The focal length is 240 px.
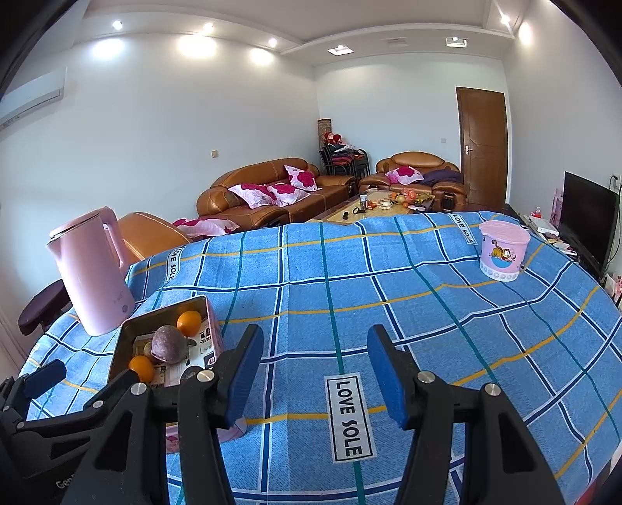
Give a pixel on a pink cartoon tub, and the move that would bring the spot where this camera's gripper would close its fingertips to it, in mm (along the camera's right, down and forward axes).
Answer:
(502, 249), offset (312, -67, 174)

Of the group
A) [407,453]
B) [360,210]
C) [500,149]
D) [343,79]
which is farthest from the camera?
[343,79]

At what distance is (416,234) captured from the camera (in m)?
0.44

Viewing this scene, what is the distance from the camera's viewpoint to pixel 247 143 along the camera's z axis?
2.75 metres

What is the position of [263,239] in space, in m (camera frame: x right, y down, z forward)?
(-0.097, -0.055, 0.452)

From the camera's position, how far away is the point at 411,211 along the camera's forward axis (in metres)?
1.71

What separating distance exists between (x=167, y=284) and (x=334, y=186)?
306.2cm

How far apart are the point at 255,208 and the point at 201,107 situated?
149.2 centimetres

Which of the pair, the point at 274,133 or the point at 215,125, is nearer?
the point at 215,125

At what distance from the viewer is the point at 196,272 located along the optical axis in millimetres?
412

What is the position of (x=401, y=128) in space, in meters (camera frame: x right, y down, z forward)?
(1.504, -2.373, 3.369)

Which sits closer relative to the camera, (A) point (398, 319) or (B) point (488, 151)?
(A) point (398, 319)

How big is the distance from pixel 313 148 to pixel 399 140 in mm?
1526

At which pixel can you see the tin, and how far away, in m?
[212,314], 0.289 m

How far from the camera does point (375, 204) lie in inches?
74.19

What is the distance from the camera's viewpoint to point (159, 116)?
1686 mm

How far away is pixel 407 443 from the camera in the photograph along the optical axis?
6.02 inches

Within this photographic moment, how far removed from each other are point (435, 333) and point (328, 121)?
4.62 metres

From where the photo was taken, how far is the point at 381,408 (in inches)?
7.53
